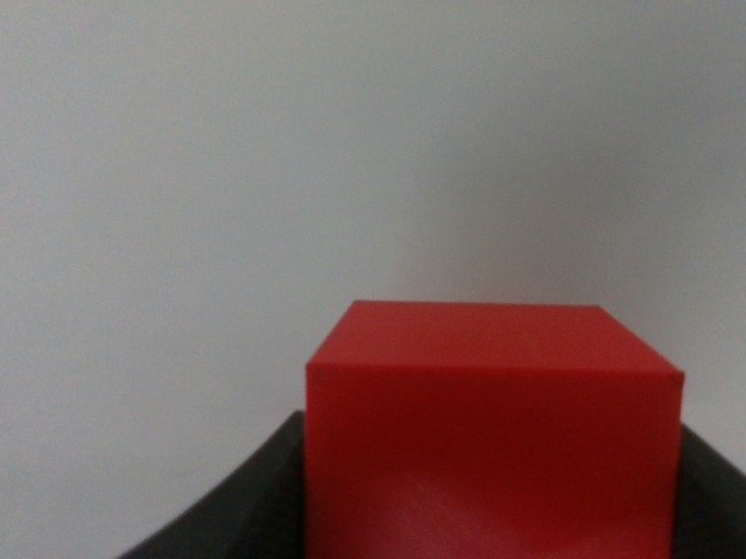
- Say whether I should move up or down, in my camera's view, to point at the red cube. Answer in a sentence.
- The gripper should go up.
